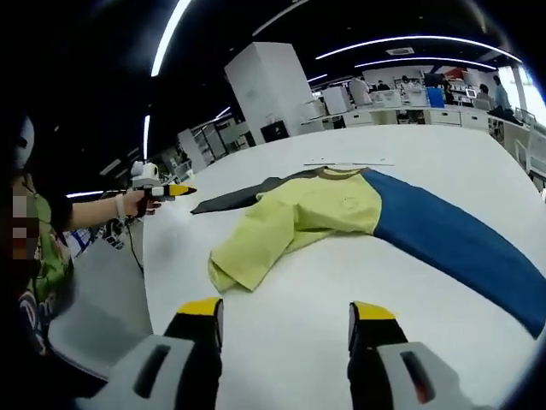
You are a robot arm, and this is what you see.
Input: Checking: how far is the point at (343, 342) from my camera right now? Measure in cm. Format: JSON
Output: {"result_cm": 11.2}
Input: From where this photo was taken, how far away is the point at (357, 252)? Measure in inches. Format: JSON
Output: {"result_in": 7.7}
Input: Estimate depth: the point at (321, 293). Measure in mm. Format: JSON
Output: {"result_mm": 169}
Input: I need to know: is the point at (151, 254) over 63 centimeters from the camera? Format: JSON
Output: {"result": false}
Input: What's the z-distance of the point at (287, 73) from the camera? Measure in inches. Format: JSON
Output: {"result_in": 102.0}
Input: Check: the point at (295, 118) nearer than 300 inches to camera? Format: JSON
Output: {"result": true}
